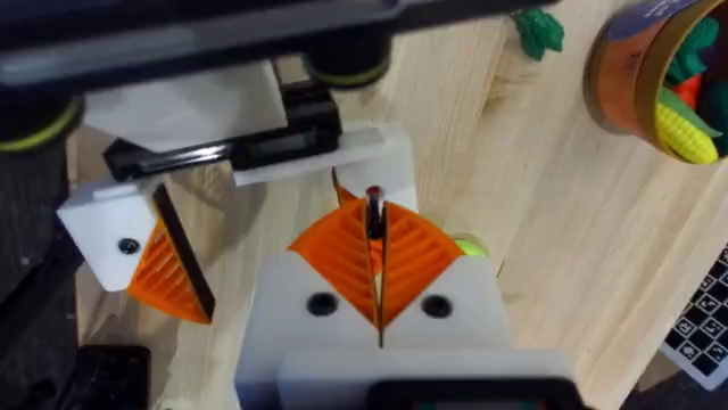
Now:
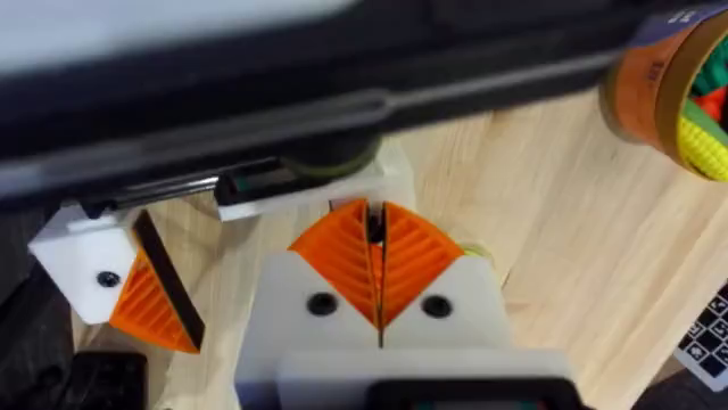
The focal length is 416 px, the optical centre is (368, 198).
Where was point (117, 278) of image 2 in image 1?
[137, 245]
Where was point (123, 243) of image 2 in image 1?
[144, 210]
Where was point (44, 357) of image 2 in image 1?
[37, 369]
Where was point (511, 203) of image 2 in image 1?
[502, 193]
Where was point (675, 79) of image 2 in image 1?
[651, 68]
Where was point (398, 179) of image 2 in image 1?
[398, 147]
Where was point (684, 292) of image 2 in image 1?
[671, 281]
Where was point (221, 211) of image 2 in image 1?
[237, 177]
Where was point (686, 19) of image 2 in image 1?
[660, 13]
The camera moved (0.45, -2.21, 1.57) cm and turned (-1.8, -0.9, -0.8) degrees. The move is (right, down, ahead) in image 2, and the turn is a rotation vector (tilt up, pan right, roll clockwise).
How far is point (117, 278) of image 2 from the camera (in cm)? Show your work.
Same point in image 1: (137, 245)
Lens distortion: small
With the camera's turn undone = (137, 245) rotated by (1.8, 0.9, 0.8) degrees = (146, 228)
Disparity in y = 228 − 278 = -50 px
Pixels from centre = 228 − 198 = 30 px
Depth = (focal length × move down − pixels from centre × move ahead) ÷ disparity = (416 × (-2.21) − 30 × 1.57) ÷ (-50) = (-919.36 − 47.1) ÷ (-50) = -966.46 ÷ (-50) = 19.3 cm
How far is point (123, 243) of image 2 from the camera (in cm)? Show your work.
Same point in image 1: (144, 210)
Lens distortion: small
With the camera's turn undone = (144, 210) rotated by (1.8, 0.9, 0.8) degrees = (152, 194)
Disparity in y = 194 − 243 = -49 px
Pixels from centre = 194 − 198 = -4 px
Depth = (focal length × move down − pixels from centre × move ahead) ÷ disparity = (416 × (-2.21) − (-4) × 1.57) ÷ (-49) = (-919.36 − (-6.28)) ÷ (-49) = -913.08 ÷ (-49) = 18.6 cm
